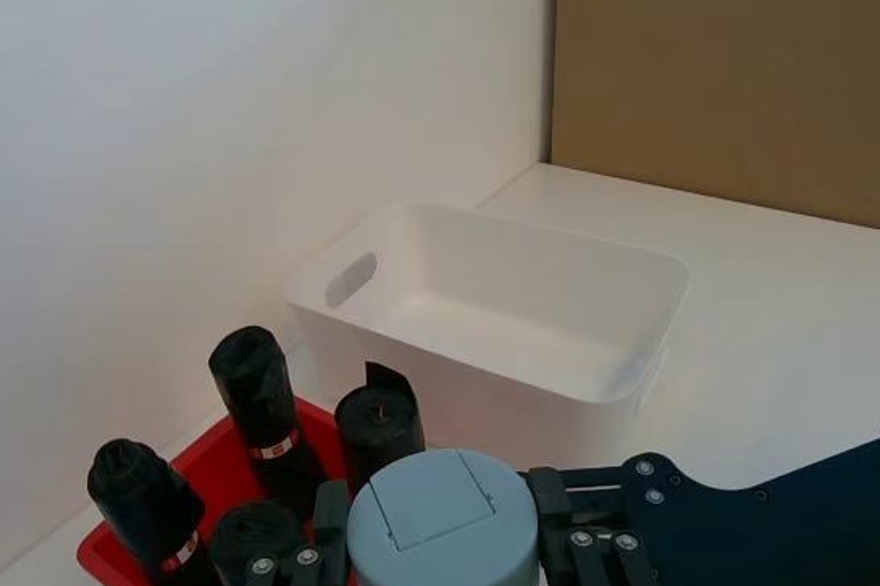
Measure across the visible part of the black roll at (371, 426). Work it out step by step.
Actual size ≈ 4.2 cm
Edges: (340, 433), (419, 416)
Size in the image = √((419 - 340)² + (433 - 416)²) = 81 px
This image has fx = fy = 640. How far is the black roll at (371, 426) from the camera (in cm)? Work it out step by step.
Distance from the camera = focal length × actual size / size in the image = 640 × 4.2 / 81 = 33.2 cm
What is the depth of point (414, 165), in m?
0.73
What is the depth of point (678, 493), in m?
0.20
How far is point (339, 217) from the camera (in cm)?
66.0
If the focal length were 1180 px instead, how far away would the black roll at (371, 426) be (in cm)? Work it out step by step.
Distance from the camera = focal length × actual size / size in the image = 1180 × 4.2 / 81 = 61.2 cm
